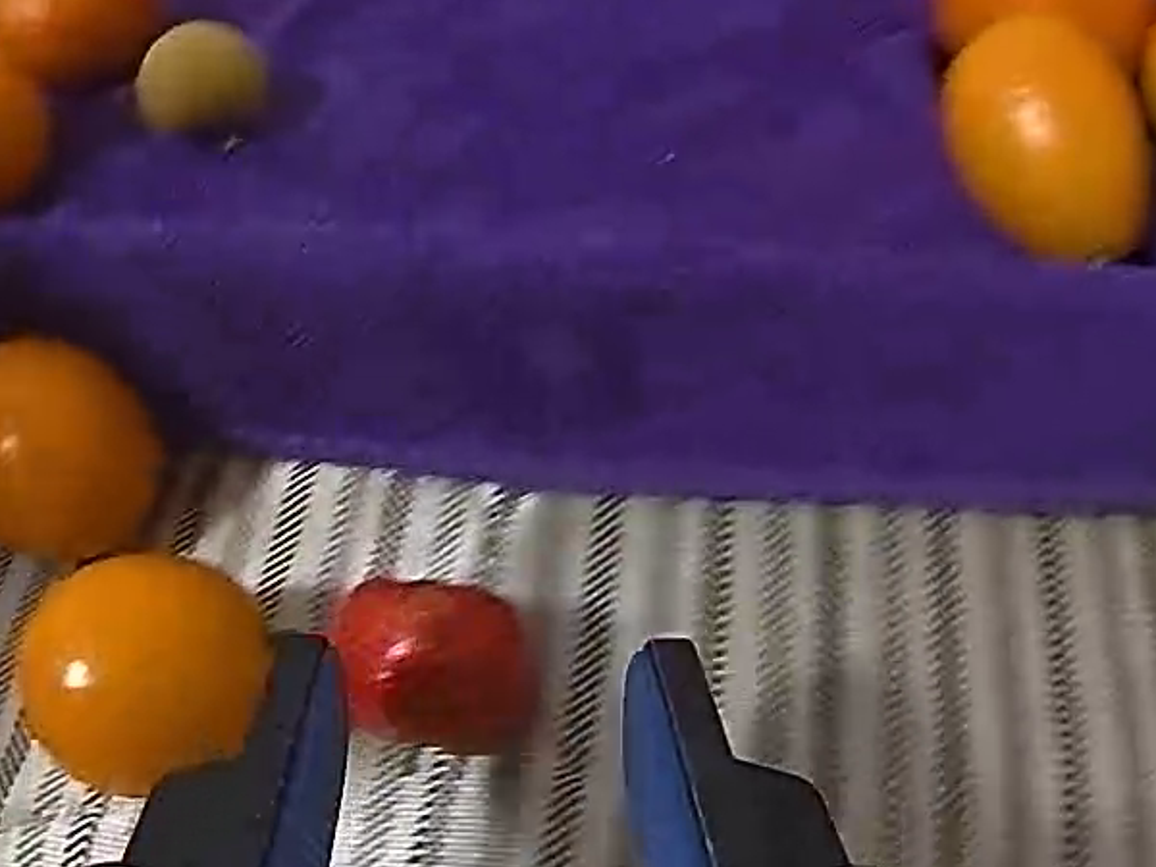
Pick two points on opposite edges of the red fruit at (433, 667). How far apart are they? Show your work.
Physical span ≈ 2.1 cm
Opposite edges: (430, 749), (437, 581)
Apparent span = √((437 - 430)² + (749 - 581)²) = 168 px
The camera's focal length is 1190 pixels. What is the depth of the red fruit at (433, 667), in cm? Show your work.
Depth = focal length · physical span / apparent span = 1190 · 2.1 / 168 = 14.9 cm
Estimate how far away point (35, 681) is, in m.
0.136
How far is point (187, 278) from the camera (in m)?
0.163
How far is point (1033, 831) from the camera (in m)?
0.126
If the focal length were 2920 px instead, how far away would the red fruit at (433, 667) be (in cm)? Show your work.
Depth = focal length · physical span / apparent span = 2920 · 2.1 / 168 = 36.5 cm
